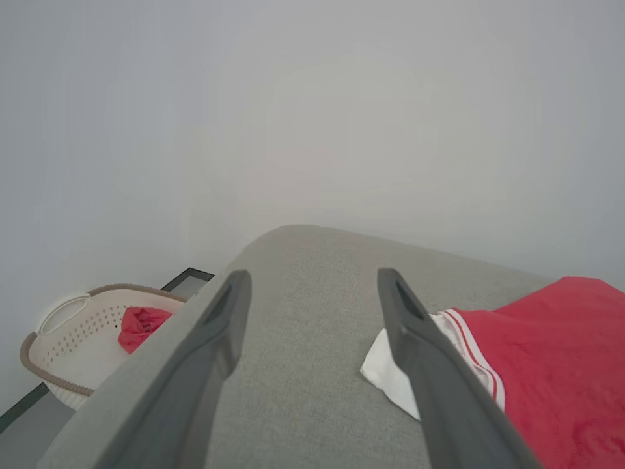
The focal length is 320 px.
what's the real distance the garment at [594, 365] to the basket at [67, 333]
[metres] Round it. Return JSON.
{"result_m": 0.84}
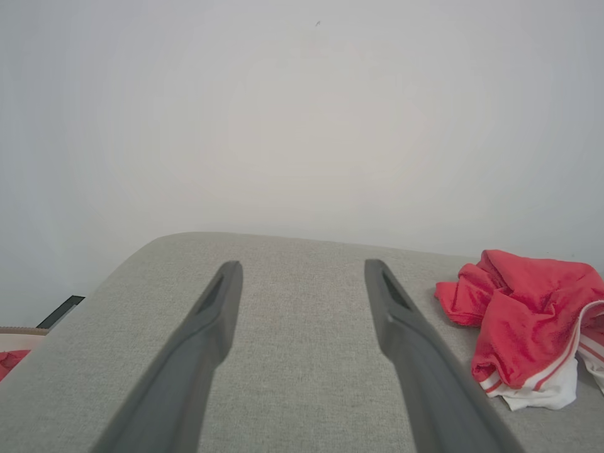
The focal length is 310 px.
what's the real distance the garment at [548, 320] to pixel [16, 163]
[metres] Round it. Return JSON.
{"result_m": 0.96}
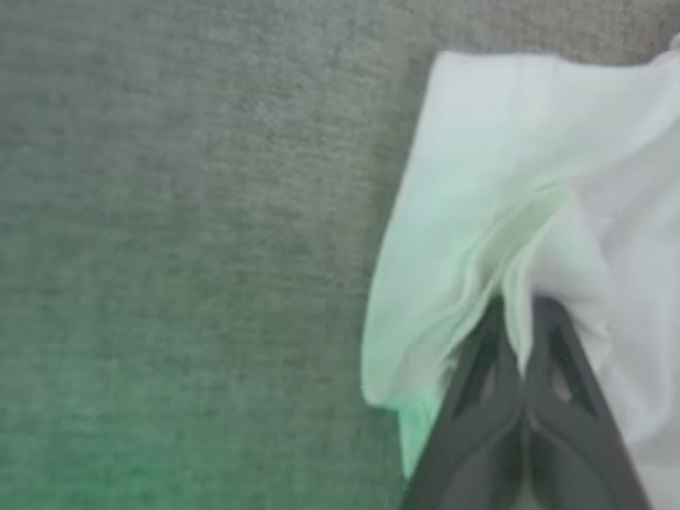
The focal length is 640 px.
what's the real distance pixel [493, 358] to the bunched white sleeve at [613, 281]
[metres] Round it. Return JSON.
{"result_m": 0.03}
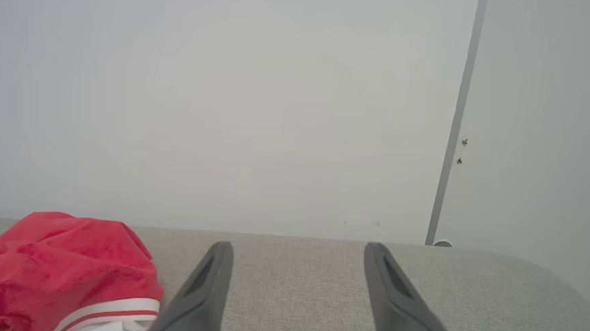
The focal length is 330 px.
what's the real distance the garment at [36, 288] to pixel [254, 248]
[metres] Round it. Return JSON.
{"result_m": 0.26}
